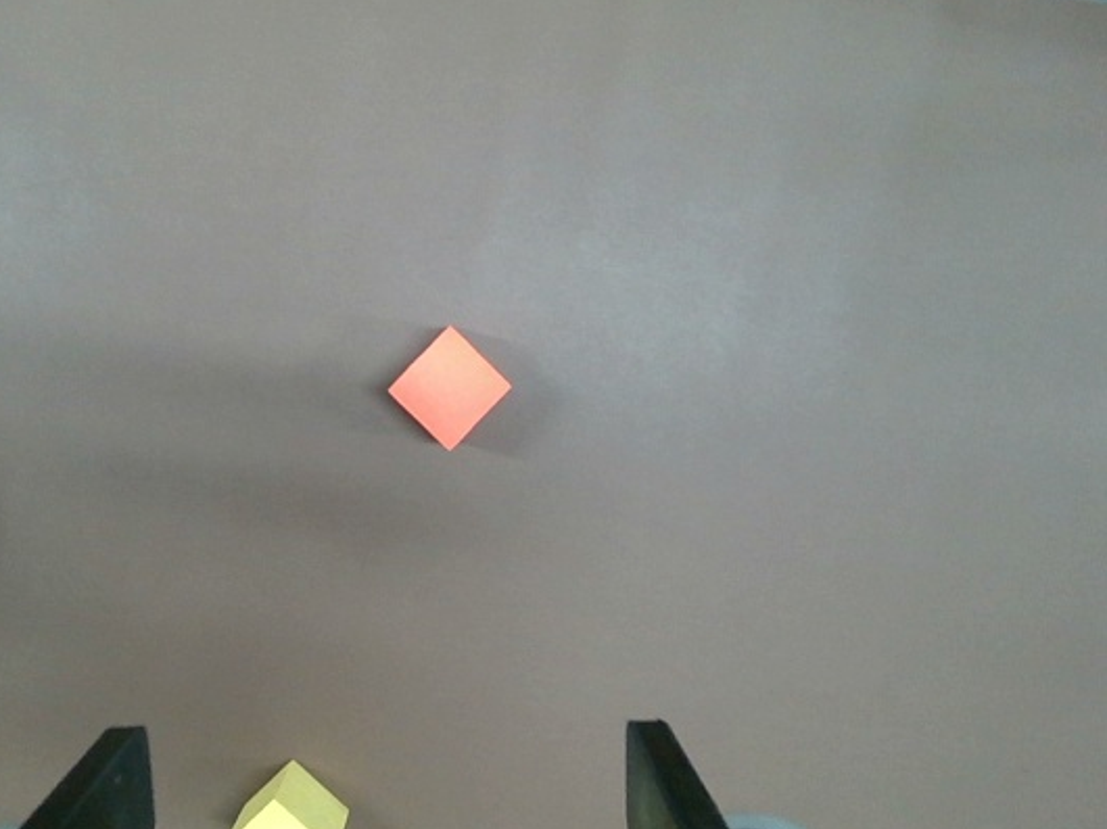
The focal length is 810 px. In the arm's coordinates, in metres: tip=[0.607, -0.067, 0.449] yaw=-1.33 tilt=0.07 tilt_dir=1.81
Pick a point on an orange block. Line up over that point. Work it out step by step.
Orange block: at (450, 387)
Spot straight below the gripper: (464, 451)
Offset right in the image ≈ -0.007 m
Offset up in the image ≈ 0.052 m
Image right, in the arm's axes = (cos(yaw), sin(yaw)) = (cos(-1.33), sin(-1.33)) = (0.238, -0.971)
Image up, in the arm's axes = (-sin(yaw), cos(yaw)) = (0.971, 0.238)
Move = offset right × image right + offset up × image up = -0.007 × (0.238, -0.971) + 0.052 × (0.971, 0.238) = (0.049, 0.019) m
Goal = tip + move = (0.607, -0.067) + (0.049, 0.019) = (0.656, -0.048) m
Length of the move = √(0.049² + 0.019²) = 0.053 m
Lined up before the move (within 0.02 m)? 0.053 ≥ 0.02, so no
